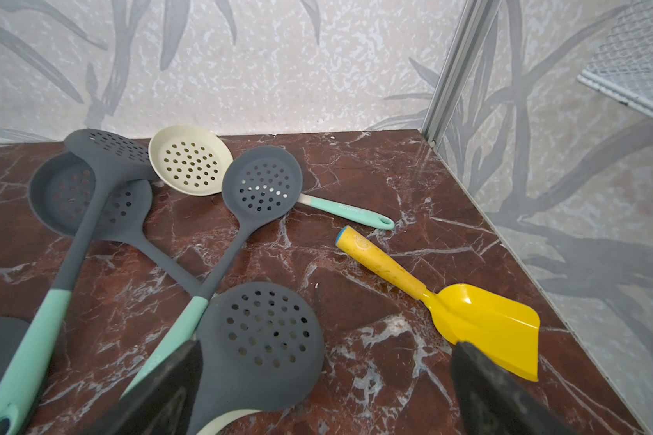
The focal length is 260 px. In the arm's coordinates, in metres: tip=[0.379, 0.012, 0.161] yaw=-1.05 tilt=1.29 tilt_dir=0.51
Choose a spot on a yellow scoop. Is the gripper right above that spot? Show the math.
Yellow scoop: at (477, 319)
Spot straight below the gripper: (317, 433)
Offset right in the picture ≈ 0.149 m
Offset up in the picture ≈ 0.078 m
Picture right, in the arm's axes = (cos(yaw), sin(yaw)) = (cos(-1.05), sin(-1.05)) = (0.498, -0.867)
Picture up, in the arm's axes = (-sin(yaw), cos(yaw)) = (0.867, 0.498)
Move = offset right × picture right + offset up × picture up = 0.149 × (0.498, -0.867) + 0.078 × (0.867, 0.498) = (0.142, -0.090) m
New position = tip + move = (0.379, 0.012) + (0.142, -0.090) = (0.521, -0.078) m
Length of the move = √(0.142² + (-0.090)²) = 0.168 m
Lined up (within 0.02 m)? 0.168 ≥ 0.02, so no
